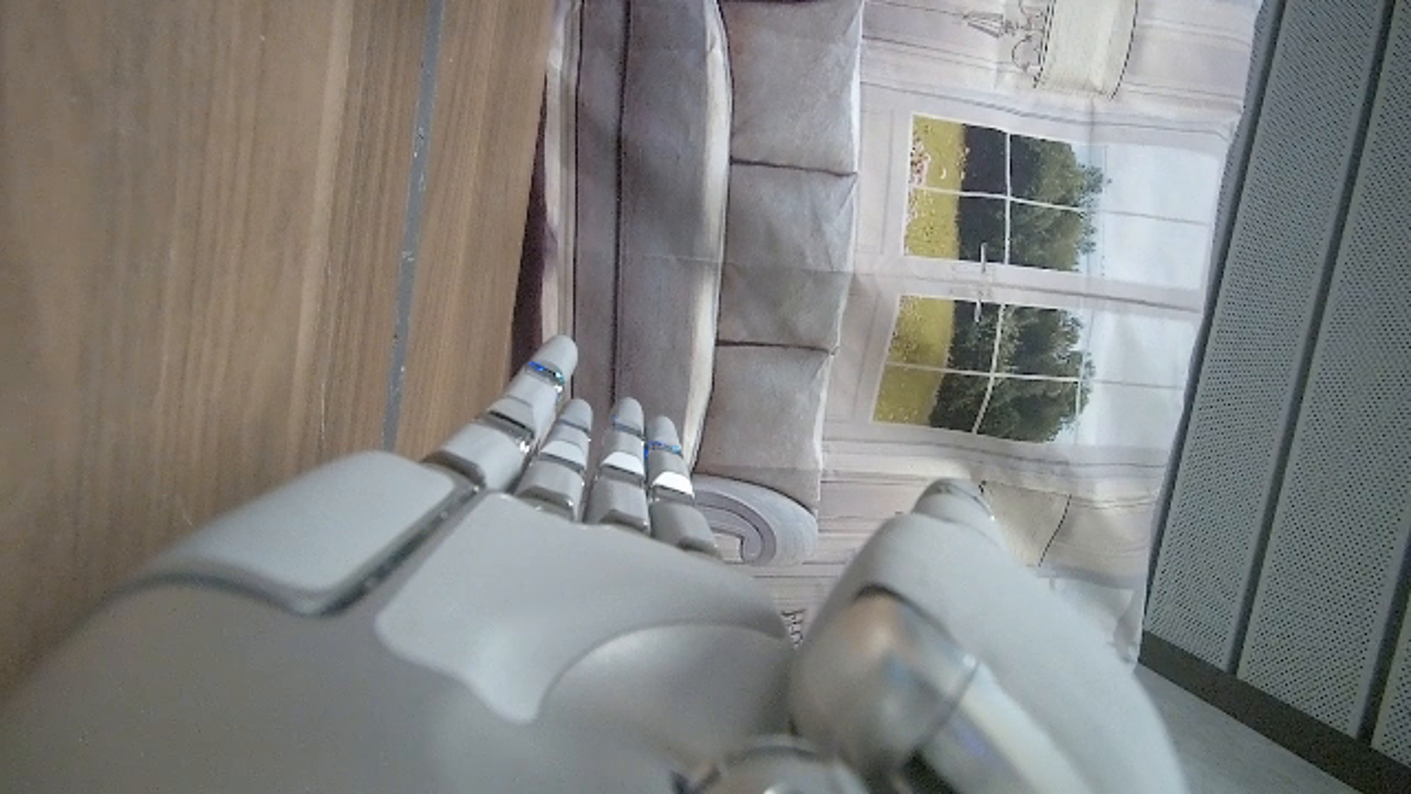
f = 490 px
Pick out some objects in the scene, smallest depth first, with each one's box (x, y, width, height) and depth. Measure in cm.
1. printed fabric backdrop: [758, 0, 499, 662], 58.9 cm
2. gray perforated panel: [1149, 0, 233, 670], 111.6 cm

